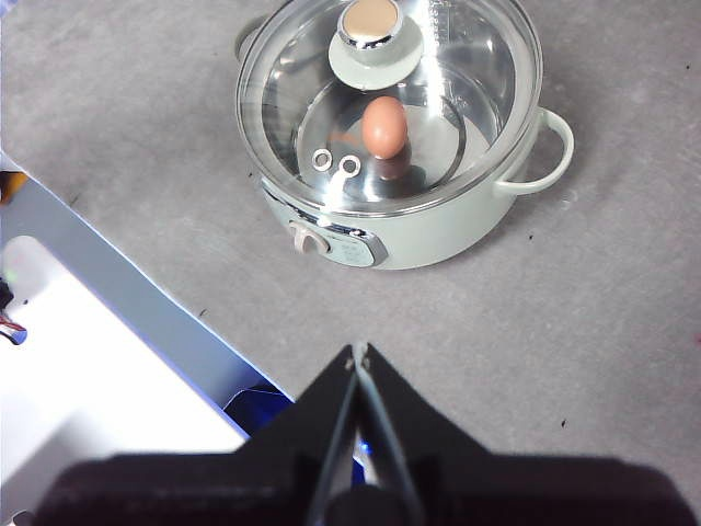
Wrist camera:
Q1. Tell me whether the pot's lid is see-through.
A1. Yes, the lid is see-through.

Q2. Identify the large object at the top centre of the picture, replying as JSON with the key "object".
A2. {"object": "electric cooking pot"}

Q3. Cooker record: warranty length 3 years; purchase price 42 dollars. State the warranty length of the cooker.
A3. The cooker's warranty length is 3 years.

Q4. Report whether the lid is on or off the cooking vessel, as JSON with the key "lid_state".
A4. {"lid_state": "on"}

Q5. please estimate depth for the reddish-brown egg at pixel (383,126)
A5. 0.370 m from the camera.

